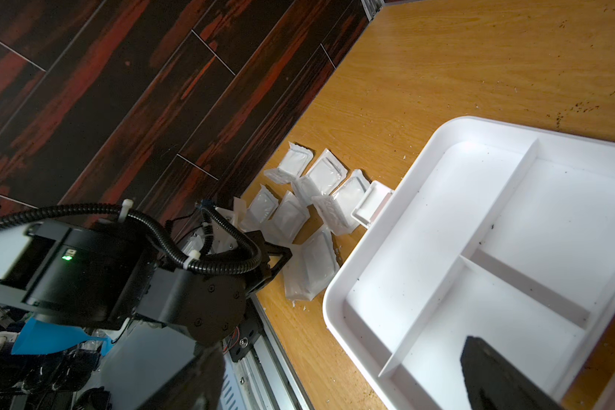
Question: Do you know how far the fingertips are from the white tray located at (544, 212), in cm? Format: JSON
Answer: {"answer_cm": 17.7}

